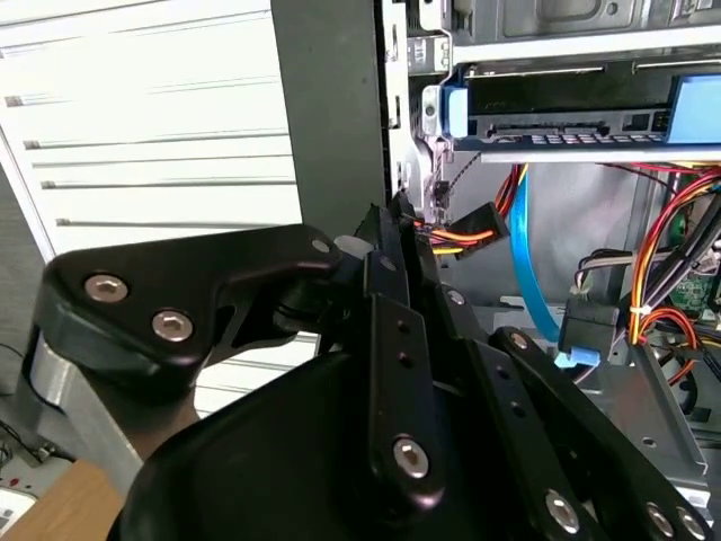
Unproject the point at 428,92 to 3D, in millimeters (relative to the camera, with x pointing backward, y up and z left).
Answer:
(-158, 62, -25)

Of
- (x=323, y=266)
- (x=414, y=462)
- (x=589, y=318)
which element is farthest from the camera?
(x=589, y=318)

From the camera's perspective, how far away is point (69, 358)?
0.224 feet

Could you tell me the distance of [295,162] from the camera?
16.9cm

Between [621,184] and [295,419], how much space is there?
31.0cm

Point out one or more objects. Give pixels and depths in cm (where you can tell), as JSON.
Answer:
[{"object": "light blue flat cable", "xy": [524, 259]}, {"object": "disk", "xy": [563, 113], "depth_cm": 15.4}]

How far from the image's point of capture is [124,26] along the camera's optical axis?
1.149 feet

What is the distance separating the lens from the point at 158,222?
0.43m

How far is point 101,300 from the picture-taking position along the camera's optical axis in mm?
67

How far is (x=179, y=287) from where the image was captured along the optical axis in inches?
3.04

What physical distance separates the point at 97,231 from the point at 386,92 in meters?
0.41

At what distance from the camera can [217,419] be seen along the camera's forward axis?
65 mm

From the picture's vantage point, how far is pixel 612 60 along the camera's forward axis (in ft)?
0.47

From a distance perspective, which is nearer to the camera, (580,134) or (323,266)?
(323,266)

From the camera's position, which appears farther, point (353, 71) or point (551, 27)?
point (551, 27)

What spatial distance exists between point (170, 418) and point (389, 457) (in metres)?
0.03

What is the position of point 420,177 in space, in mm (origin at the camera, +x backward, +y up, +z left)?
(-165, 33, -23)

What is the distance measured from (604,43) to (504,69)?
0.102ft
